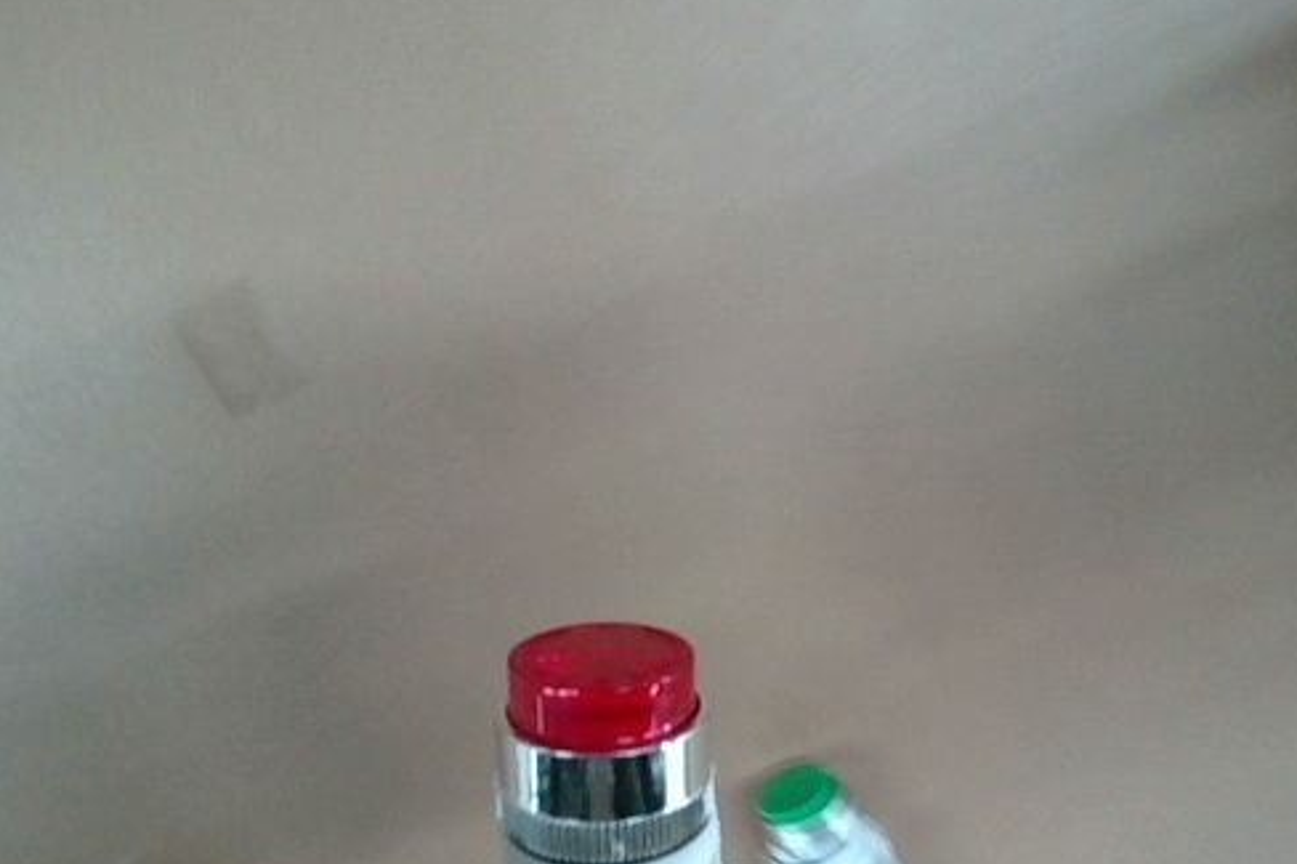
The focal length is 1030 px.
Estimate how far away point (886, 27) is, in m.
0.247
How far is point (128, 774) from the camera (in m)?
0.293
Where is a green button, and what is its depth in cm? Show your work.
Position in the image: (798, 793)
Edge pixels: (758, 807), (838, 780)
Apparent size = √((838 - 758)² + (807 - 780)²) = 84 px
Actual size ≈ 2.5 cm
Distance = focal length × actual size / apparent size = 1030 × 2.5 / 84 = 30.7 cm
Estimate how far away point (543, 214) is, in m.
0.254
